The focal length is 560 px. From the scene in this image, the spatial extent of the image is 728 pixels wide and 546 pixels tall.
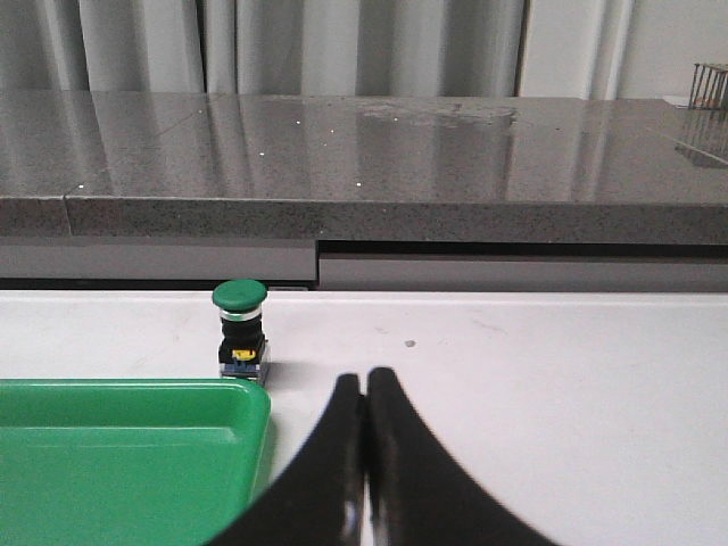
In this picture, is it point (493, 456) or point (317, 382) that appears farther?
point (317, 382)

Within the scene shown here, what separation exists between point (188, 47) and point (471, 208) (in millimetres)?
751

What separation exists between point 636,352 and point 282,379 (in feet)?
0.963

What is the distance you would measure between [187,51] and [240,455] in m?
0.899

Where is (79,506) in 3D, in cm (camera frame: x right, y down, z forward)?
(-16.1, 14.1, 32.3)

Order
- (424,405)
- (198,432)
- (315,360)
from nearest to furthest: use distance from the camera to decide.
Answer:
(198,432), (424,405), (315,360)

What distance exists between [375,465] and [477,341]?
0.410 m

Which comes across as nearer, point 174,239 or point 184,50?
point 174,239

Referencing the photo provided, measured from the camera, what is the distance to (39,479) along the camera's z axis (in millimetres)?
341

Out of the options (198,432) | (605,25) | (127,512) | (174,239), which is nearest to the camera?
(127,512)

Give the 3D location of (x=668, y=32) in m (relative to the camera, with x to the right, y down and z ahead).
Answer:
(0.567, -0.419, 1.040)

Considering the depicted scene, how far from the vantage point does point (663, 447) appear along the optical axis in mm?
372

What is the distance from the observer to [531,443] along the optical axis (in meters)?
0.375

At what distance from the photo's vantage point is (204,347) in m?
0.472

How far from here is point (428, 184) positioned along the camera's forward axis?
56.3 cm

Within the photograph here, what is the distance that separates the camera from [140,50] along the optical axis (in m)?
1.073

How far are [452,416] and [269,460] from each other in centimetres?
13.0

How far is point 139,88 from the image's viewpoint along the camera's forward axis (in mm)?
1104

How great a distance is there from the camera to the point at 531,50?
3.432ft

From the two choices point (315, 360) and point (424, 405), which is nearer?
point (424, 405)

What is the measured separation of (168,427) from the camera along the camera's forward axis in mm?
383

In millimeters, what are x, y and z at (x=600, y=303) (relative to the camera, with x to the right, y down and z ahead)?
(232, 42, 546)

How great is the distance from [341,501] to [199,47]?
1.116 m
